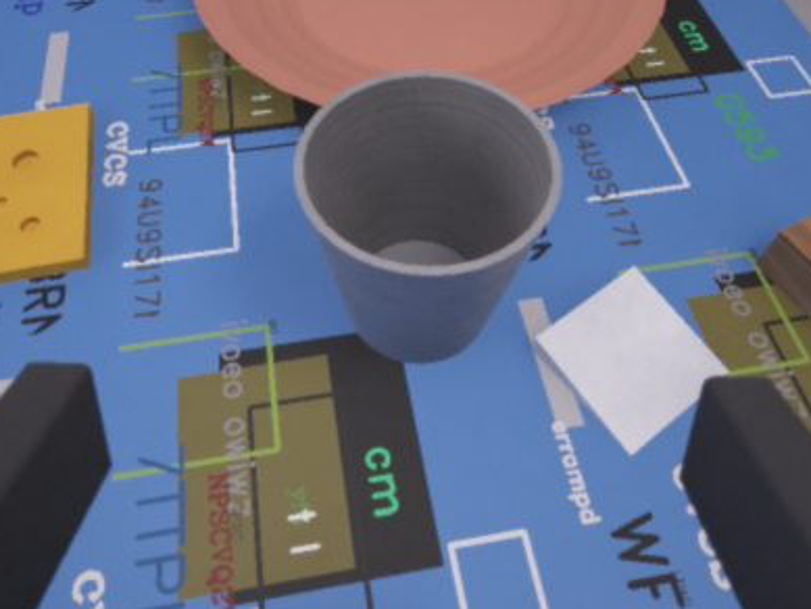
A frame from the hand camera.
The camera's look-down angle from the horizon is 60 deg.
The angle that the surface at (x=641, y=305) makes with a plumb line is 80 deg.
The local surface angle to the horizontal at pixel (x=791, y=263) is 90 deg.
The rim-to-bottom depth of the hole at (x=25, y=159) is 0.4 cm.
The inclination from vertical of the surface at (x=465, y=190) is 9 deg.
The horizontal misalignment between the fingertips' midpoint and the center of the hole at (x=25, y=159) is 24.4 cm.
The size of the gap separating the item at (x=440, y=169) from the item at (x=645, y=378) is 1.9 cm.
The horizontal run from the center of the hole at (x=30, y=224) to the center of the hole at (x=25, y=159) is 3.9 cm.
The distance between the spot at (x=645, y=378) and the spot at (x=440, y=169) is 11.1 cm.
